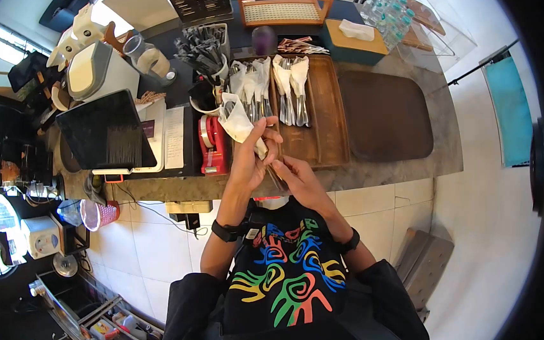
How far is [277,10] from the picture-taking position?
0.58 m

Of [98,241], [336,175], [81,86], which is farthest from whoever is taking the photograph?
[98,241]

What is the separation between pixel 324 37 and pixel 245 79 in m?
0.33

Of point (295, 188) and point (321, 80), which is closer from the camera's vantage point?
point (295, 188)

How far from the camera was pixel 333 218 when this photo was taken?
356 mm

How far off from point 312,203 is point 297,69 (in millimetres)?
403

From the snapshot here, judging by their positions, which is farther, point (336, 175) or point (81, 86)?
point (336, 175)

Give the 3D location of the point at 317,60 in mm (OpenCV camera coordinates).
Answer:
(163, -368, 578)

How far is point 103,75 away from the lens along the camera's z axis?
290 mm

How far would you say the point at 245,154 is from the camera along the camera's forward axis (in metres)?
0.32

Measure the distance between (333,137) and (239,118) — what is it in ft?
1.14

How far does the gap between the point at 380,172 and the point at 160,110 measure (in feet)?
2.29

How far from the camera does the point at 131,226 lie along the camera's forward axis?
1511 mm

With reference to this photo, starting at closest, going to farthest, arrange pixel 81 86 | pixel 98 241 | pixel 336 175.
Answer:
pixel 81 86 → pixel 336 175 → pixel 98 241

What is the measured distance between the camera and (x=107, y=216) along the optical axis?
4.202 feet

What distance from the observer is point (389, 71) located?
0.59m

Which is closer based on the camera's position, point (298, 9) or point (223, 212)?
point (223, 212)

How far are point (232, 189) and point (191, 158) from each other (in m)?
0.20

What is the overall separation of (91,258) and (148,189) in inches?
94.78

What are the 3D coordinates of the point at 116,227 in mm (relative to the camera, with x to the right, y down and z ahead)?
(-1599, 627, 1511)

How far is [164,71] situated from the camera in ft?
1.33

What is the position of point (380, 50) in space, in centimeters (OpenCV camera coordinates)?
(38.2, -39.7, 49.9)

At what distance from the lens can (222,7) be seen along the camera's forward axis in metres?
0.54
